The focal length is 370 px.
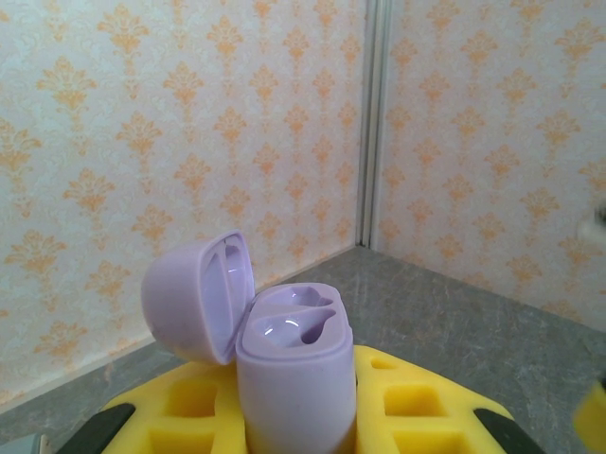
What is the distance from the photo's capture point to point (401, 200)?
0.81 meters

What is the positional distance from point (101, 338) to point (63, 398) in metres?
0.09

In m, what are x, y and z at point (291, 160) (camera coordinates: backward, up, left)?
(-0.688, 0.125, 0.013)

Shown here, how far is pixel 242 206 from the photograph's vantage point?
25.00 inches

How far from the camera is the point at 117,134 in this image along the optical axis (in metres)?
0.47

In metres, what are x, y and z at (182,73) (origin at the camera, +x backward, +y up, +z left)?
(-0.506, 0.211, 0.159)

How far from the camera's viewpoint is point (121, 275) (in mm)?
516

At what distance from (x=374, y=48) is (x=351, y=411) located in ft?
2.59

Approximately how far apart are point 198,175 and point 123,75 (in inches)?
6.52

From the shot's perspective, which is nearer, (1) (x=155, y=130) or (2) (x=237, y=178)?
(1) (x=155, y=130)

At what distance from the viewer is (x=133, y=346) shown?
539 millimetres

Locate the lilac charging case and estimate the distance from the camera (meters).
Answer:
(295, 383), 0.055 meters

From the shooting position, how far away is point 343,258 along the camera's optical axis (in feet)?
2.58

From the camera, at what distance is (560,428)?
1.293 feet

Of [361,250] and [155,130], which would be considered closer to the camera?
[155,130]

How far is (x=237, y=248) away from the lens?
8.8 cm

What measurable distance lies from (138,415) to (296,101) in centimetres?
65.3
